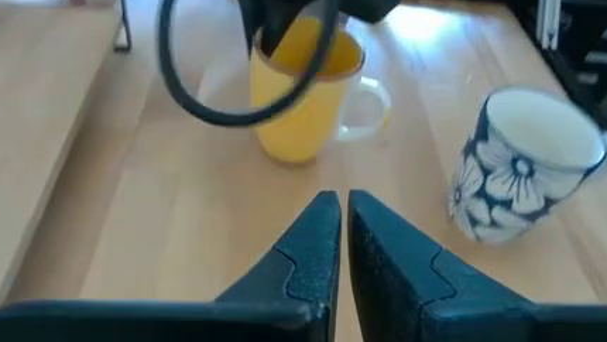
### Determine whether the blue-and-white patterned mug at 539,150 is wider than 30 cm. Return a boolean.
false

